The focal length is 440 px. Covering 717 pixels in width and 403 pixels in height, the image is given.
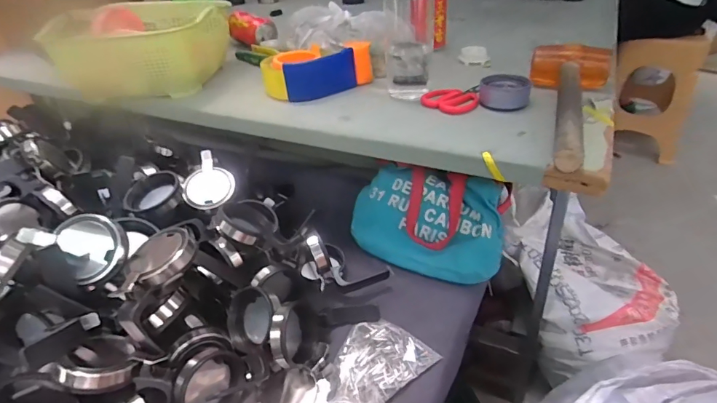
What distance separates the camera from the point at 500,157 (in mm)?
513

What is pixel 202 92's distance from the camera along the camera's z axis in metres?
0.715

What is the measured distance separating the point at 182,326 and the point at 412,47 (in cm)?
47.1

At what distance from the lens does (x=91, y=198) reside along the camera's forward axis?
1.858 feet

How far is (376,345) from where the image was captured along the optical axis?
0.505 m

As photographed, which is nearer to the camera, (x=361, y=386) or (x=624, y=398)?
(x=361, y=386)

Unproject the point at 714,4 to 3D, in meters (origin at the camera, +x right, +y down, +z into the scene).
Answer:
(1.032, -0.573, 1.231)

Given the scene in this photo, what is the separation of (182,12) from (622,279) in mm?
1066

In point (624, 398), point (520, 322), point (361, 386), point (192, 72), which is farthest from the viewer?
point (520, 322)

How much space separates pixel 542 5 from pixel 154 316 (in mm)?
1114

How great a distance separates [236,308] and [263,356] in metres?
0.074

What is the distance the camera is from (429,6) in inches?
23.09

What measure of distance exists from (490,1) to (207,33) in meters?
0.857

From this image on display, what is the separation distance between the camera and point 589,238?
989 millimetres

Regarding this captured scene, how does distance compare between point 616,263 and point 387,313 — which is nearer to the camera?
point 387,313

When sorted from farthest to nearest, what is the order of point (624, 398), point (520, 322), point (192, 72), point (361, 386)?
point (520, 322) > point (192, 72) > point (624, 398) > point (361, 386)

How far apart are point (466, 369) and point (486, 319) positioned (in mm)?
149

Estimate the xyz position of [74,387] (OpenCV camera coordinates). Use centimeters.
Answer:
(-25.1, 16.5, 40.3)

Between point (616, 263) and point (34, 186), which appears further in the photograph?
point (616, 263)

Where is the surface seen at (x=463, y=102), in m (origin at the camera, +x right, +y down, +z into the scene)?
(0.146, -0.138, 0.606)

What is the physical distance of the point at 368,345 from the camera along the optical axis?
504 millimetres

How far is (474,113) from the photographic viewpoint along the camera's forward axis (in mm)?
592

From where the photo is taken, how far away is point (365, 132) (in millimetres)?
591
